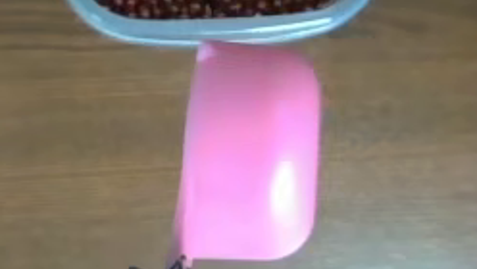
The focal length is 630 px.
**What is the longest dimension of the scoop at 243,220? Round it.**
4 centimeters

**What is the depth value of the scoop at 243,220? Round it.**
10 centimeters

**Does the scoop at 243,220 surpass 5 centimeters in width?**
Nope

